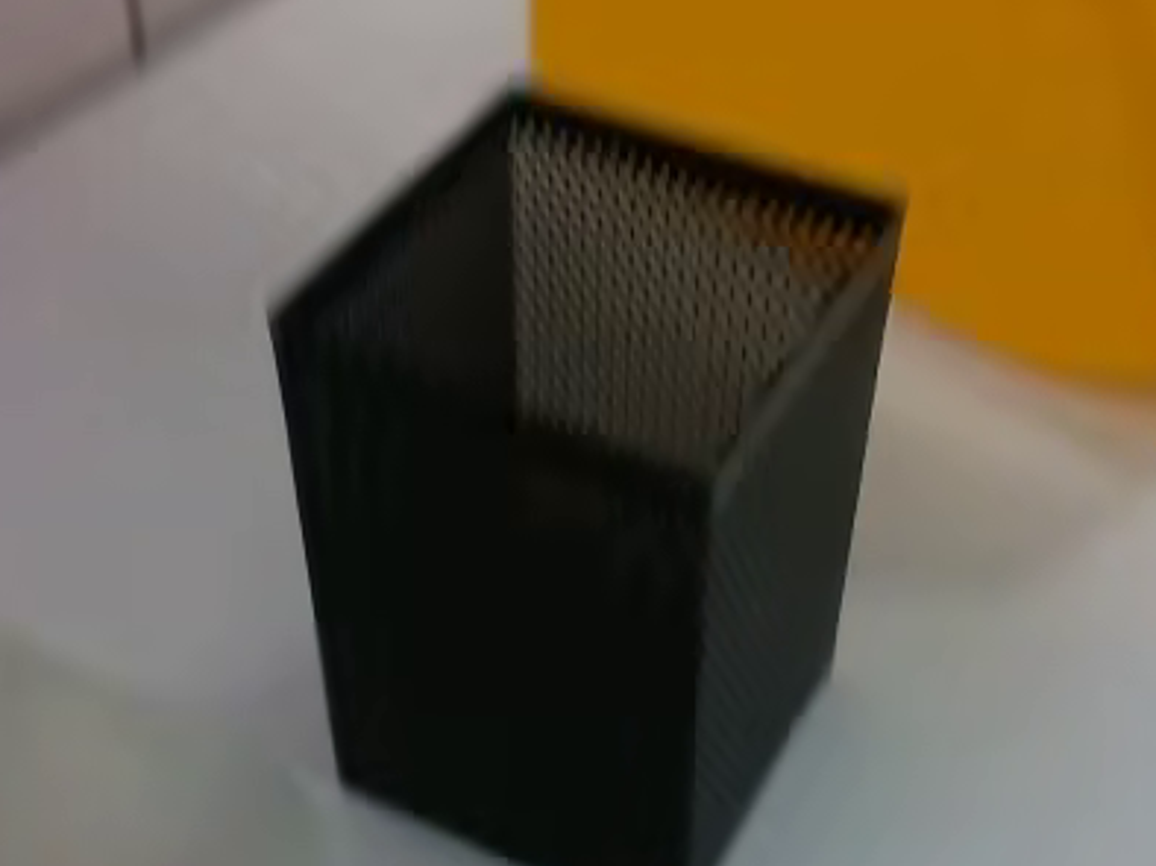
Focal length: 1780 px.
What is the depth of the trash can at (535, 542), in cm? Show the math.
Real size: about 12.7 cm
Endpoints: (449, 829), (658, 138)
Size in the image = sqrt((658 - 449)^2 + (829 - 138)^2) = 722 px
Depth = focal length * real size / size in the image = 1780 * 12.7 / 722 = 31.3 cm
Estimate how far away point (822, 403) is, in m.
0.270
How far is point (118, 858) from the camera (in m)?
0.280
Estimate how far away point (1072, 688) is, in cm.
35.1
